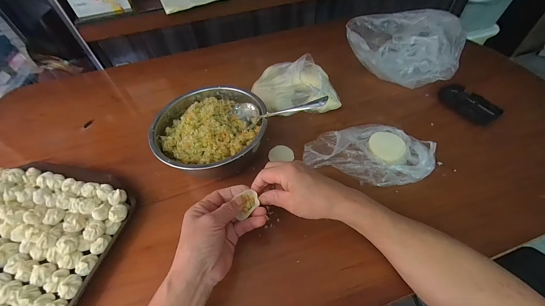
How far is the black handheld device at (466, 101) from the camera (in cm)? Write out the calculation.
Opposite edges: (441, 86), (495, 120)
Actual size parallel to the image plane ~ 12.7 cm
Size in pixels = sqrt((495 - 441)**2 + (120 - 86)**2) = 64 px
Focal length ~ 230 px
Depth = focal length * actual size / size in pixels = 230 * 12.7 / 64 = 45.6 cm
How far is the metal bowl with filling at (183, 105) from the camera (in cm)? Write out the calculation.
Opposite edges: (148, 132), (265, 132)
Actual size parallel to the image plane ~ 20.6 cm
Size in pixels = 265 - 148 = 117 px
Depth = focal length * actual size / size in pixels = 230 * 20.6 / 117 = 40.5 cm
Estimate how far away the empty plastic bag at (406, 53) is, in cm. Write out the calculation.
Opposite edges: (350, 46), (465, 34)
Actual size parallel to the image plane ~ 25.5 cm
Size in pixels = sqrt((465 - 350)**2 + (46 - 34)**2) = 116 px
Depth = focal length * actual size / size in pixels = 230 * 25.5 / 116 = 50.6 cm
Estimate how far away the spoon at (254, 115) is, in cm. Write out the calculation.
Opposite edges: (232, 112), (325, 104)
Actual size parallel to the image plane ~ 14.3 cm
Size in pixels = sqrt((325 - 232)**2 + (112 - 104)**2) = 93 px
Depth = focal length * actual size / size in pixels = 230 * 14.3 / 93 = 35.4 cm
